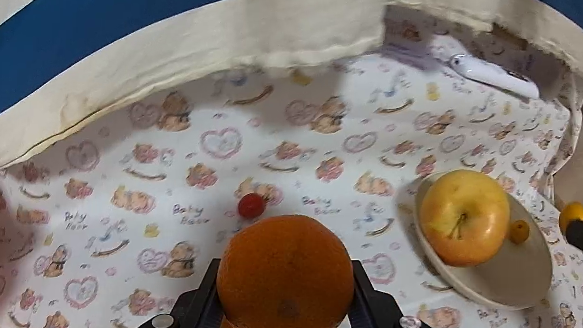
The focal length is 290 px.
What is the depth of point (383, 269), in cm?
24.5
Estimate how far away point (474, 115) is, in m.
0.271
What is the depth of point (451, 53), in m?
0.308
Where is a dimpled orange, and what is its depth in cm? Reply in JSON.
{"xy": [284, 282], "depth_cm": 9.1}
